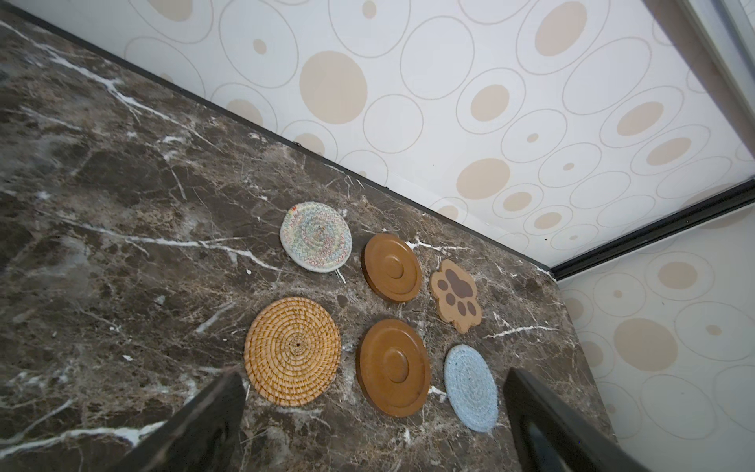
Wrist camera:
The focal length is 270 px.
the tan rattan round coaster at (292, 346) grasp width: 105 millimeters
sensor-to-blue-grey coaster at (470, 384) distance: 396 millimeters
distance from camera to the paw-shaped coaster at (452, 284): 481 millimeters
